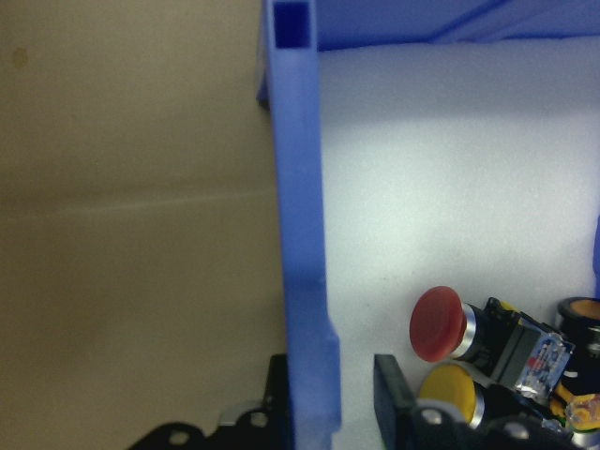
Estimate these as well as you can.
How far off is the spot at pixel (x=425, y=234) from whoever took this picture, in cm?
About 25.1 cm.

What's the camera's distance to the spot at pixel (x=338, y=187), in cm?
About 23.8 cm.

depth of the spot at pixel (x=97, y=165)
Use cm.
About 23.0 cm.

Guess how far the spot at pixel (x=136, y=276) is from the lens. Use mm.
About 244 mm.

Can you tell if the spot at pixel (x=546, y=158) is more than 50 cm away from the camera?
No.

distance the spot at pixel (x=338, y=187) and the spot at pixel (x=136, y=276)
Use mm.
About 124 mm.

